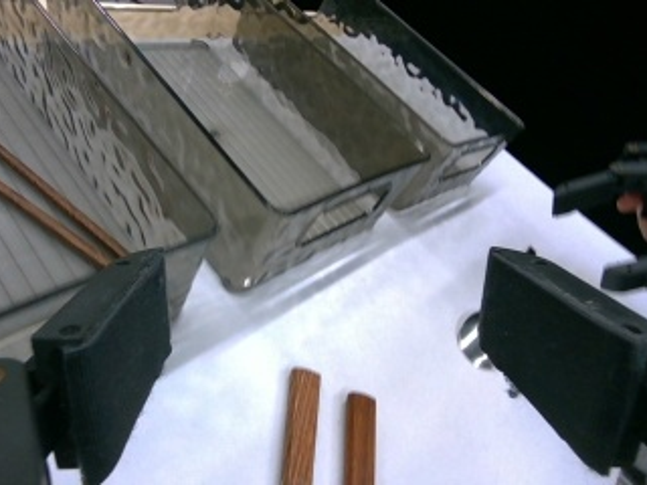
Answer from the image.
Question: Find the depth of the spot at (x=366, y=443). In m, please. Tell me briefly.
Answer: The spot at (x=366, y=443) sits 0.226 metres from the camera.

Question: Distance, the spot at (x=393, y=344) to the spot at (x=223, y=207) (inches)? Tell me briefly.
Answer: Measured in 3D, the distance from the spot at (x=393, y=344) to the spot at (x=223, y=207) is 5.6 inches.

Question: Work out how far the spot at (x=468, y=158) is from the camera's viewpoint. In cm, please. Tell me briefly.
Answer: Looking through the camera, the spot at (x=468, y=158) is about 39.4 centimetres away.

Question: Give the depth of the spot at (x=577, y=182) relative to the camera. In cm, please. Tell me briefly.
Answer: In camera coordinates, the spot at (x=577, y=182) has a depth of 32.4 centimetres.

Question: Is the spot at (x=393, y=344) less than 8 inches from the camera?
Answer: no

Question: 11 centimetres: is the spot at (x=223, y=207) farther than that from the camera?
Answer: yes

